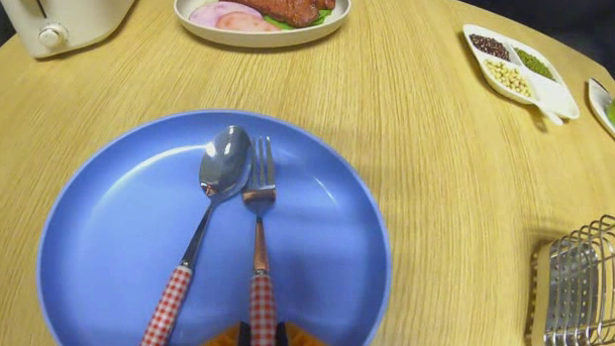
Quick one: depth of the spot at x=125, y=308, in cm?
About 15.7 centimeters.
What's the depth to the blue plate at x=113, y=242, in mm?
178 millimeters.
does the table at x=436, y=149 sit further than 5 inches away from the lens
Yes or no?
yes
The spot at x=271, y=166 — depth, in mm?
Roughly 212 millimeters.
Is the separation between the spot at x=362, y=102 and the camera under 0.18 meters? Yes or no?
no
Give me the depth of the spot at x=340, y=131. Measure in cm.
Roughly 26.1 centimeters.
